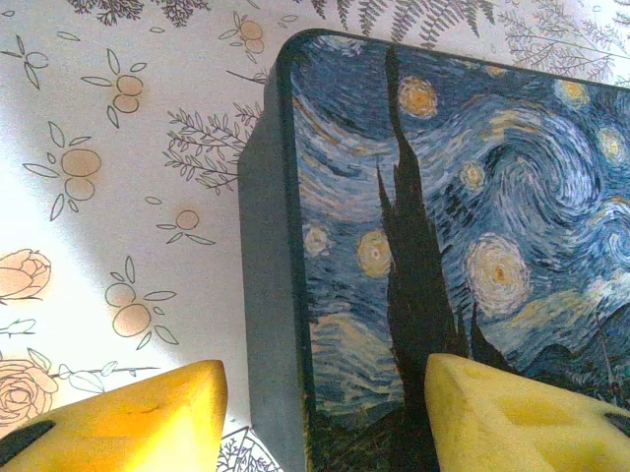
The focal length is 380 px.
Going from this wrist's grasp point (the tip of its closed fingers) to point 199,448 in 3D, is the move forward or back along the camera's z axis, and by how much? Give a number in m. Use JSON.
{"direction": "back", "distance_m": 0.018}

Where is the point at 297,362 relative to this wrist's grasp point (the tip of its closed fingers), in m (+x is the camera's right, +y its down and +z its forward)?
(-0.007, -0.005, -0.005)

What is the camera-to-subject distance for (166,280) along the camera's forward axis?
145 mm

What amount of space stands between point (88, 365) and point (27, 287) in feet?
0.110

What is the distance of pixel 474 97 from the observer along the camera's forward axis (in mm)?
117

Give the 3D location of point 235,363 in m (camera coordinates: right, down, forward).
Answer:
(-0.032, 0.050, 0.149)

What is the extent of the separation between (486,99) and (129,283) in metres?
0.138

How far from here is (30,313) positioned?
128 millimetres

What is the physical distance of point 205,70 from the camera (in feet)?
0.542

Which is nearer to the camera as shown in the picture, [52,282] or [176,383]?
[176,383]

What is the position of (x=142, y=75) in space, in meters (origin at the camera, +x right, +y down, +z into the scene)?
(-0.072, -0.066, 0.155)

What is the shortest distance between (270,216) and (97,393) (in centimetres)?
8.9

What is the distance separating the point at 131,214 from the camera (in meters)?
0.145

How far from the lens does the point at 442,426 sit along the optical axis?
8.2 cm

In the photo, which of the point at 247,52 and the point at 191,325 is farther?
the point at 247,52

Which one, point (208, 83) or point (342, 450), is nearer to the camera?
point (342, 450)

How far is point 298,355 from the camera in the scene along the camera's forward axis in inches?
3.50

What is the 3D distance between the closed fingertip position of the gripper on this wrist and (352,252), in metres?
0.031

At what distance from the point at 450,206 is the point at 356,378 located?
5.4cm

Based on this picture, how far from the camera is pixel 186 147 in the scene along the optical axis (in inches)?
6.17

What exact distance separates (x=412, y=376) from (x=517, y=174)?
0.232ft

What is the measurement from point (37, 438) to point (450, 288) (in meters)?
0.094

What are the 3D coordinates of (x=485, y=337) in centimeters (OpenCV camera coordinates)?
(4.7, 2.8, 10.6)

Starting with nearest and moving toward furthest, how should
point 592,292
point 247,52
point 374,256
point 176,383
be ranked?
point 176,383, point 374,256, point 592,292, point 247,52

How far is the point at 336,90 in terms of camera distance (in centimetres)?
10.1

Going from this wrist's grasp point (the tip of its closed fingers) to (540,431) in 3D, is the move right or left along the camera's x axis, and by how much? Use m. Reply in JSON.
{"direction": "right", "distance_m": 0.033}

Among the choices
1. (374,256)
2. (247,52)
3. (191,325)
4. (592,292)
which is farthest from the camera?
(247,52)
